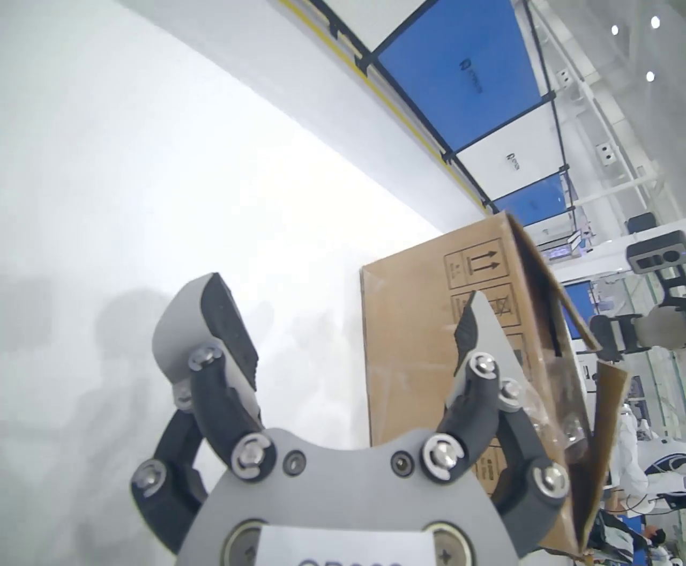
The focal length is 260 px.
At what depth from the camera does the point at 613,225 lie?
4619 millimetres

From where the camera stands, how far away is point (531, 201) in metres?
3.637

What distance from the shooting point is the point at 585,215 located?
4705mm

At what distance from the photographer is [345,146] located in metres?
1.473

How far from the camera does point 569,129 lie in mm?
4122

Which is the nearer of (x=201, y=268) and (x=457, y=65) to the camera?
(x=201, y=268)

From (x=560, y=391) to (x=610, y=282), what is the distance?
21.967 ft

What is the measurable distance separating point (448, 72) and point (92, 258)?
2658 mm

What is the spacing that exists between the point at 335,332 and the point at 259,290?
89mm

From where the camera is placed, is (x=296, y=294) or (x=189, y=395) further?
(x=296, y=294)

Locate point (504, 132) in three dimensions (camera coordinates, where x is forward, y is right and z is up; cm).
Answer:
(253.8, 157.0, 154.2)

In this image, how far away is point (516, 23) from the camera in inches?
64.11

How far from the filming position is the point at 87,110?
5.78 inches

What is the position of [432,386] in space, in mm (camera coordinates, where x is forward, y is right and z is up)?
(220, 70, -90)

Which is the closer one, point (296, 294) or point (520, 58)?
point (296, 294)

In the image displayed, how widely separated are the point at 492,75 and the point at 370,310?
2689mm

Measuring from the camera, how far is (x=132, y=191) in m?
0.158

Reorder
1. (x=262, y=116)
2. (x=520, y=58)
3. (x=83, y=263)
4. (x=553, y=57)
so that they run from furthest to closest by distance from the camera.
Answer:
(x=553, y=57)
(x=520, y=58)
(x=262, y=116)
(x=83, y=263)

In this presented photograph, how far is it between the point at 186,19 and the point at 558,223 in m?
5.260

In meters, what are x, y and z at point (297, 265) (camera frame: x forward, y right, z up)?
(0.245, -0.051, 0.017)

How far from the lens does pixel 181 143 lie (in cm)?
18.9

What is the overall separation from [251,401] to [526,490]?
8.1 cm

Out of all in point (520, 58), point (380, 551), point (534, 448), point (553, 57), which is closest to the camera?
point (380, 551)
